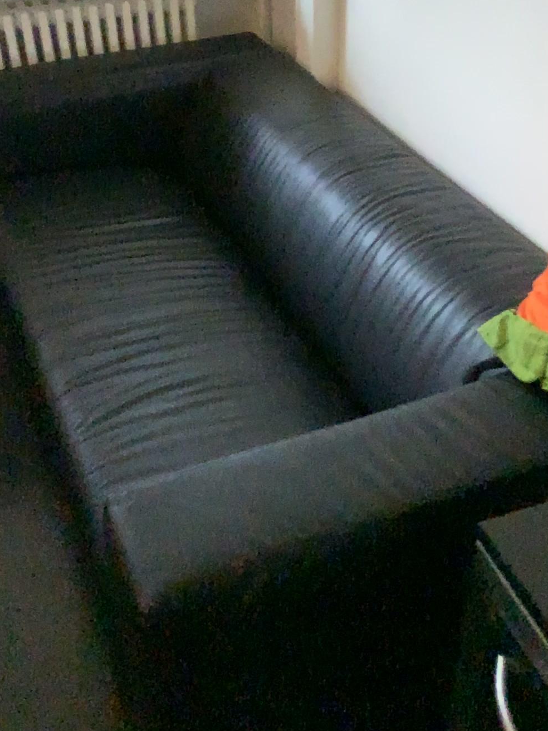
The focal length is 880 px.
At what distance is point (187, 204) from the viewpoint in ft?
7.34

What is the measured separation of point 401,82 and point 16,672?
1.44m

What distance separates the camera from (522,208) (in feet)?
5.27

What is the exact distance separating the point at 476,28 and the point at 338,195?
414 mm

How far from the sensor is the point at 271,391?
1.64m

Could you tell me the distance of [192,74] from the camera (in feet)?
7.66

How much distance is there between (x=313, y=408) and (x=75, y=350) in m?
0.48

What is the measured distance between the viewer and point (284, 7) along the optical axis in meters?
2.59

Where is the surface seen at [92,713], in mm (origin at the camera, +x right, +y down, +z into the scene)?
(-314, 599, 1595)

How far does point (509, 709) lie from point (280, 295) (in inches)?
50.2

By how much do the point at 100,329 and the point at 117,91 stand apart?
831 millimetres

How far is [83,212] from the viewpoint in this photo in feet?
7.08

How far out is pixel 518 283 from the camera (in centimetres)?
147

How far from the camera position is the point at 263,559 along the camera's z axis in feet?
3.44

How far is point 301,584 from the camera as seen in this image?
1.08 metres

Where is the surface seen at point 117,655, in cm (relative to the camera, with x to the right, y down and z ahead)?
(-25, 47, 148)

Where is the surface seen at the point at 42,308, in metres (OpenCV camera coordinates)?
(-0.48, -0.12, 1.83)

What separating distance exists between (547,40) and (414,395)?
2.08 feet
